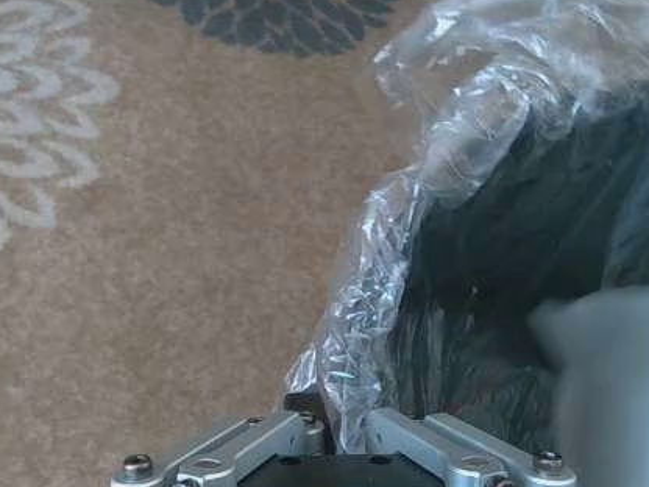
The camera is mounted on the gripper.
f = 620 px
Which lies at a shorter distance from the camera: the spot at pixel 172,67 or the spot at pixel 99,322? Tell me briefly.
Answer: The spot at pixel 99,322, it seems.
Where along the depth axis is the spot at pixel 24,81, counting from the camera? Tell me briefly.
Answer: 542 mm.
Along the viewing direction, how far away is the spot at pixel 203,85? Tell me briefly.
Answer: 611 mm, roughly.
what is distance of the spot at pixel 186,195 to the camera
Tell me briefly.
Answer: Somewhere near 546 mm.
